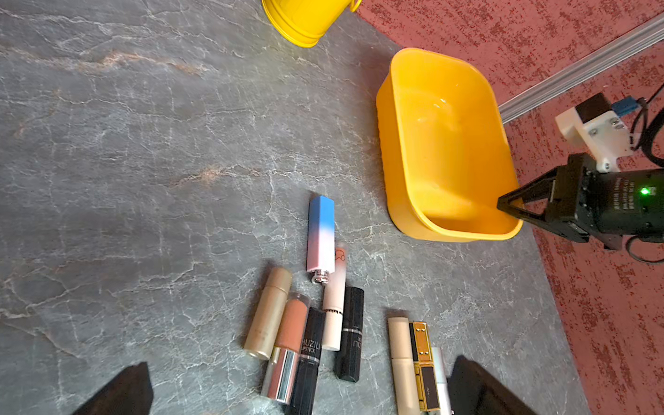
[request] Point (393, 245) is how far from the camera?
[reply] 39.8 cm
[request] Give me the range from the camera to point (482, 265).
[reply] 53.9 cm
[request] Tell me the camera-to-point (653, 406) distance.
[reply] 62.2 cm
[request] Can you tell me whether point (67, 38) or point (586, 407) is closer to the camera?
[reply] point (67, 38)
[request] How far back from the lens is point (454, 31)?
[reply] 64.3 cm
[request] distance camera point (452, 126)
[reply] 55.6 cm
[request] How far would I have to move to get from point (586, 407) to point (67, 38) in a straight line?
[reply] 88.5 cm
